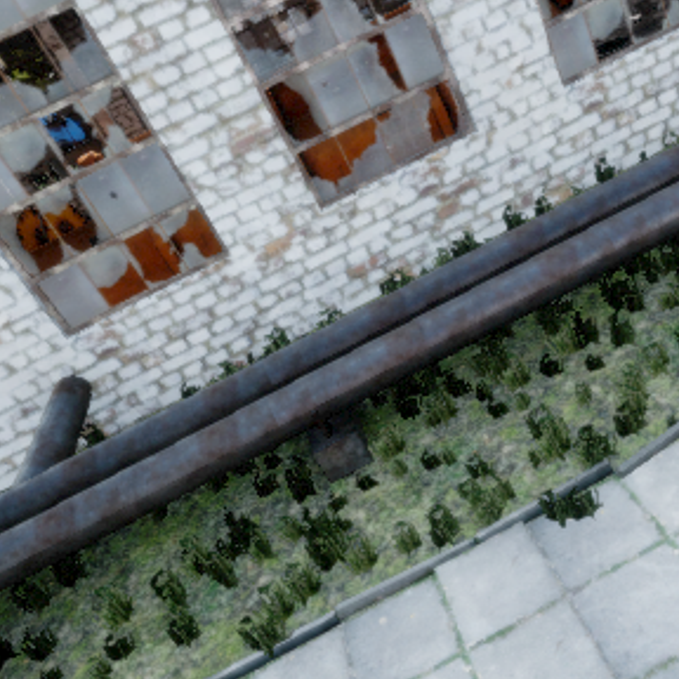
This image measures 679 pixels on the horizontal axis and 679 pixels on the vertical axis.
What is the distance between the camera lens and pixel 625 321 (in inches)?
337

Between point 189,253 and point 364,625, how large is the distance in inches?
387

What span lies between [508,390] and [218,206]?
571 cm

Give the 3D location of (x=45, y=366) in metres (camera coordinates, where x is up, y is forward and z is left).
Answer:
(-0.42, 12.89, 4.54)

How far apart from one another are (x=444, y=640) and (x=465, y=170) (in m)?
8.15

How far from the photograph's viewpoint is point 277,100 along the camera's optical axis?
24.9m

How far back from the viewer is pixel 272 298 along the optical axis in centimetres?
1291

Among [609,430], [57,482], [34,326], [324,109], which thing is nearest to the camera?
[609,430]

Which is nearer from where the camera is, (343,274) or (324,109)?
(343,274)

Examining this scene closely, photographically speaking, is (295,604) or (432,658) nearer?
(432,658)

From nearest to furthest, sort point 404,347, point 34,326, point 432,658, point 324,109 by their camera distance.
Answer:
point 432,658
point 404,347
point 34,326
point 324,109

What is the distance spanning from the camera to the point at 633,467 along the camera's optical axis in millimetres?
6969

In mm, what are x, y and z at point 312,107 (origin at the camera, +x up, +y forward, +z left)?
(7630, 25083, 695)

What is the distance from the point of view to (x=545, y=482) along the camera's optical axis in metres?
7.47

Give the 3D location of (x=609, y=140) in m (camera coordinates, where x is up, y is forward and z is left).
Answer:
(3.48, 12.54, -4.74)

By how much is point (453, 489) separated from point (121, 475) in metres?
3.81

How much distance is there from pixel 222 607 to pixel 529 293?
4.83 meters

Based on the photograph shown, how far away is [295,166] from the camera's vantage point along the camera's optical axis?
476 inches

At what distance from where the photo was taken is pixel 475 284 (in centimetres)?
954

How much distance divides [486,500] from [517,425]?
142cm

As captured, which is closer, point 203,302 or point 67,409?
point 67,409

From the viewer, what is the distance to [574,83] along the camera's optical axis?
12.1 m

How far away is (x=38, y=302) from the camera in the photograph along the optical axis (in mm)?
12487
